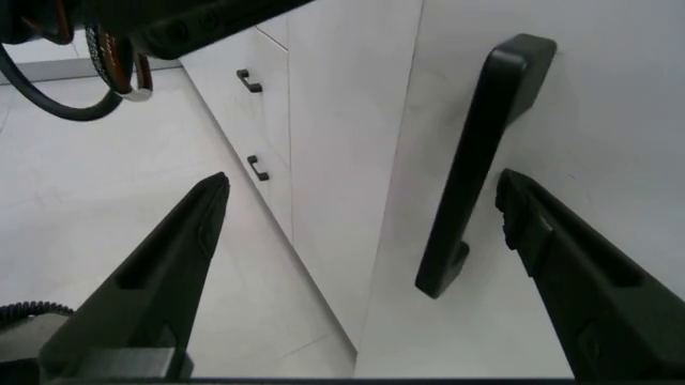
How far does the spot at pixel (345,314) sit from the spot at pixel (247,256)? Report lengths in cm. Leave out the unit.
37.9
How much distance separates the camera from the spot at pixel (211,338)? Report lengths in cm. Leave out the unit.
72.0
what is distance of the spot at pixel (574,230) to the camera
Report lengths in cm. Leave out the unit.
9.1
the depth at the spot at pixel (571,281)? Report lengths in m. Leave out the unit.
0.084
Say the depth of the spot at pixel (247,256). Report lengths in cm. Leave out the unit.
88.5
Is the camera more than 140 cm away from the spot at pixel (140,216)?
No.
